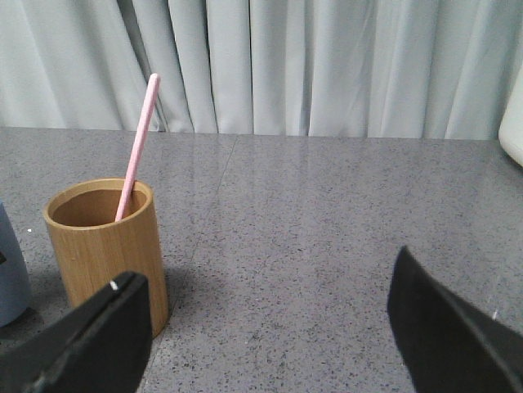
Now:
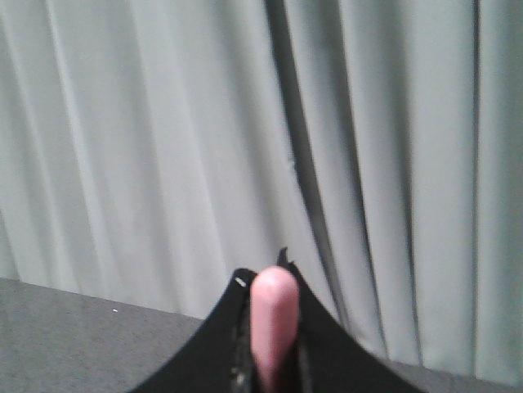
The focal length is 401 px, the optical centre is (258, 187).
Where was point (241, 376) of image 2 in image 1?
on the gripper
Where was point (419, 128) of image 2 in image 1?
out of view
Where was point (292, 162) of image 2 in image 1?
out of view
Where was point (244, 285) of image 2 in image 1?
on the gripper
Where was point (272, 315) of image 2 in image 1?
moved
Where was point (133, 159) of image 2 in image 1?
out of view
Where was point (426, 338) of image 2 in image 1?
[220, 110]
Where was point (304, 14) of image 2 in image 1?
out of view
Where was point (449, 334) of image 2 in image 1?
[235, 103]
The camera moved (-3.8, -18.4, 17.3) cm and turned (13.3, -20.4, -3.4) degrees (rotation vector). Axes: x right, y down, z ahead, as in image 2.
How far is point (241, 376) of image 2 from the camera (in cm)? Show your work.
Same point in image 1: it moves with the camera, so can't triangulate
Depth by eye ≈ 6.6 cm
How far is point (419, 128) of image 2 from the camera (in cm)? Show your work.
Same point in image 1: out of view, so can't triangulate
Depth by eye ≈ 51.4 cm
